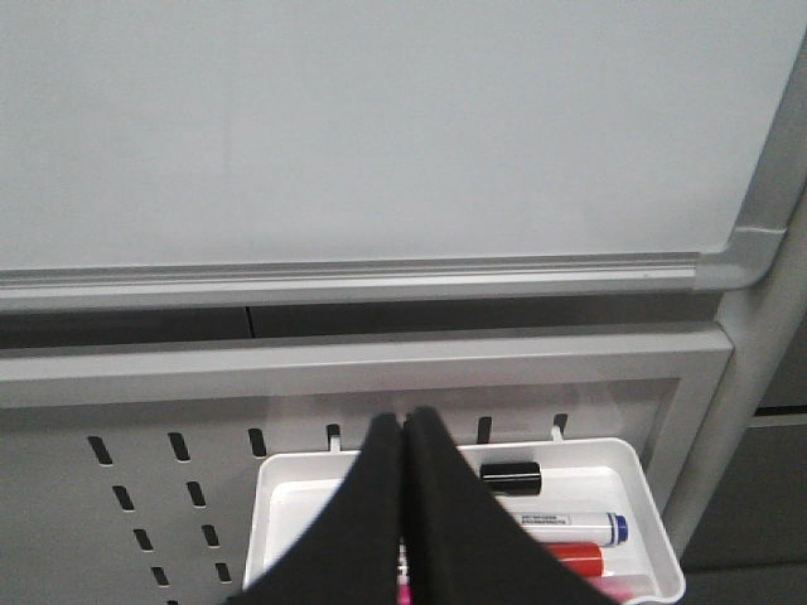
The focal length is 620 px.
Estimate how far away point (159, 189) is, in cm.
22.9
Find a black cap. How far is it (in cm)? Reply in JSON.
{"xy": [511, 478], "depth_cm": 34.3}
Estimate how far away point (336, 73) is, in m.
0.209
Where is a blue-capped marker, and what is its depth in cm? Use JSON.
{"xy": [568, 521], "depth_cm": 32.9}
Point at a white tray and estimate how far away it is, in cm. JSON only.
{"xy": [636, 470], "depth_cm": 33.9}
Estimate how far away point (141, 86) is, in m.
0.206
